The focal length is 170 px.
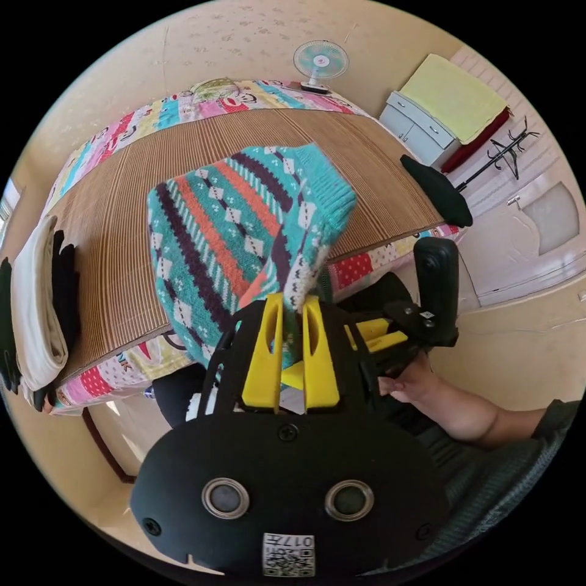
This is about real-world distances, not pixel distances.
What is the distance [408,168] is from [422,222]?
0.38m

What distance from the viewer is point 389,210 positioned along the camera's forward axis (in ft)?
1.61

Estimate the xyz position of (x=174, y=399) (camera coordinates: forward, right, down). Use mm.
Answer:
(297, -281, 233)

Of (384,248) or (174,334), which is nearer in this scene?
(174,334)

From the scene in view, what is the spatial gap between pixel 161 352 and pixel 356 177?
2.517 feet

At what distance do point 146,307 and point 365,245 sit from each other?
55.2 centimetres

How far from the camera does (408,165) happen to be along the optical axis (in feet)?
1.97

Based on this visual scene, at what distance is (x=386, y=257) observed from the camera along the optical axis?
44.8 cm

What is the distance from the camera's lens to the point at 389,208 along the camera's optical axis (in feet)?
1.62

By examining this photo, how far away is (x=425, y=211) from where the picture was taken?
55.7 cm

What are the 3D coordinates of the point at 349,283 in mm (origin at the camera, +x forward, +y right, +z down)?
(398, 128, -36)

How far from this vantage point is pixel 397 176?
573 mm

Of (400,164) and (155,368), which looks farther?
(400,164)

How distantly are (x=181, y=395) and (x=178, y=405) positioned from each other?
2.6cm

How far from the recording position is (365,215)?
1.513ft

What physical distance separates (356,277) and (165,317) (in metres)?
0.44

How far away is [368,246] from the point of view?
433 mm

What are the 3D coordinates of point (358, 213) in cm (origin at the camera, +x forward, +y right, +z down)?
(45.6, 18.7, -25.4)

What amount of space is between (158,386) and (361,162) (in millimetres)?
1000

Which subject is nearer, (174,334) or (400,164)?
(174,334)

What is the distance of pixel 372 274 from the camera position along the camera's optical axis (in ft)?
1.41
